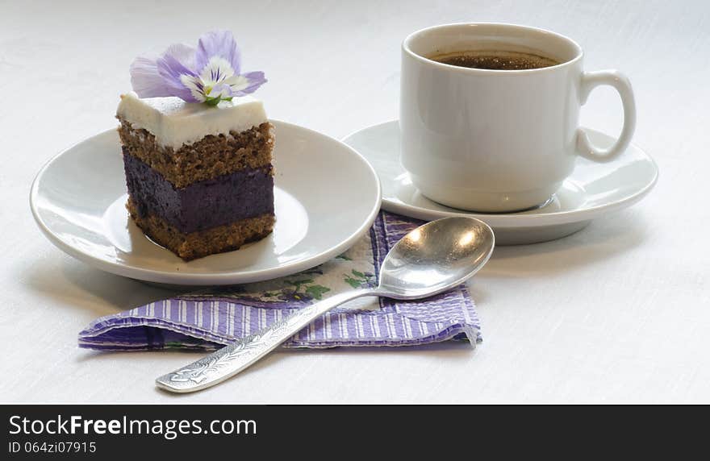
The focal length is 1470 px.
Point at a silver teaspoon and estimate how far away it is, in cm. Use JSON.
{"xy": [398, 280], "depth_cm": 54.8}
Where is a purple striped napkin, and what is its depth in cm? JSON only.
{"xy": [289, 298], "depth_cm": 54.2}
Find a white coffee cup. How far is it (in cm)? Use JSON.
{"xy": [498, 117], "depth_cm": 57.2}
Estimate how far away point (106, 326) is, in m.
0.511
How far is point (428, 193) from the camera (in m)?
0.602
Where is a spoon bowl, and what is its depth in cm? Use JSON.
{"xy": [436, 258], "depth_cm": 55.9}
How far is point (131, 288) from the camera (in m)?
0.549
